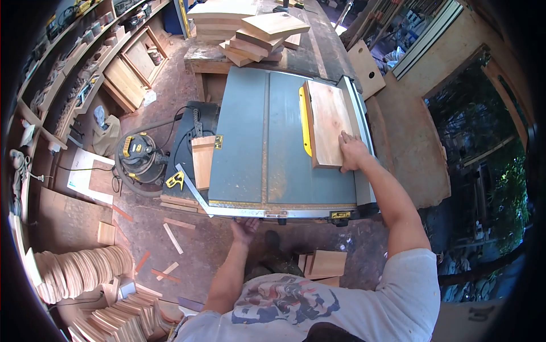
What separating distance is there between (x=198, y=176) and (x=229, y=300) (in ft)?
1.73

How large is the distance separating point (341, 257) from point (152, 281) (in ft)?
4.91

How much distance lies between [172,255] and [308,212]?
1162 mm

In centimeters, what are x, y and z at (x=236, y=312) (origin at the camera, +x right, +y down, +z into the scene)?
(-6.2, 24.8, 22.1)

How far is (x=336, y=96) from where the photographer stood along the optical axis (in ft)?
2.23

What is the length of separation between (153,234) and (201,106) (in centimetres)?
103.0

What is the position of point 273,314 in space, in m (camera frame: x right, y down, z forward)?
(0.001, 0.223, 0.199)

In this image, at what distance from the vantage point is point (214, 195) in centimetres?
47.7

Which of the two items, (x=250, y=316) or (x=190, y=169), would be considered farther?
(x=190, y=169)

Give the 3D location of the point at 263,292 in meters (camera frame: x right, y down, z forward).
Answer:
(-0.022, 0.299, 0.343)

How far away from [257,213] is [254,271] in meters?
0.29

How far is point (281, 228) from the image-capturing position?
1.31m

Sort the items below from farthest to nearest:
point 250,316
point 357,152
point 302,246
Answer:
point 302,246 > point 357,152 > point 250,316

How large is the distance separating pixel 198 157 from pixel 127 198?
3.146ft

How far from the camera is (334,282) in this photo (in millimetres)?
1005

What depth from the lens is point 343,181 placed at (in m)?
0.59

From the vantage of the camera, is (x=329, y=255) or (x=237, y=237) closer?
(x=237, y=237)

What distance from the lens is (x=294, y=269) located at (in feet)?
1.98

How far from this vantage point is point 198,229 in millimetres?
1196

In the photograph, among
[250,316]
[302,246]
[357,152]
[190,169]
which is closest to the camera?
[250,316]

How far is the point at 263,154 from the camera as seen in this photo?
0.57 meters

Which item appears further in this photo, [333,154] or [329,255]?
[329,255]

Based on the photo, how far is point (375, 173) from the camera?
1.349ft
